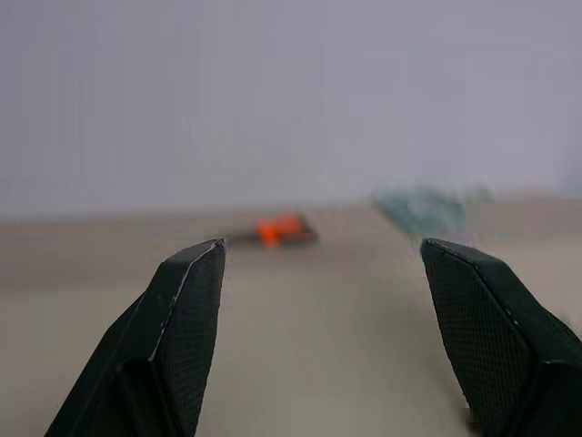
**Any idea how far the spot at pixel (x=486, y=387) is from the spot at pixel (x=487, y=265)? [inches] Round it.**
About 1 inch, straight-line.

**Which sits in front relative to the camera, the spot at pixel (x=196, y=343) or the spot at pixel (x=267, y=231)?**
Closer: the spot at pixel (x=196, y=343)

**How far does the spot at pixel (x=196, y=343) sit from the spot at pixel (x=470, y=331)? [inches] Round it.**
Somewhere around 2 inches.

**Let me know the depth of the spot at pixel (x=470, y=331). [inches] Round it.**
Somewhere near 3 inches.

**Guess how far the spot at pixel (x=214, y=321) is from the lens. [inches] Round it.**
The camera is 4 inches from the spot at pixel (x=214, y=321).

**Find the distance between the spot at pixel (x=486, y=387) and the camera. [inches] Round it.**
3 inches from the camera.

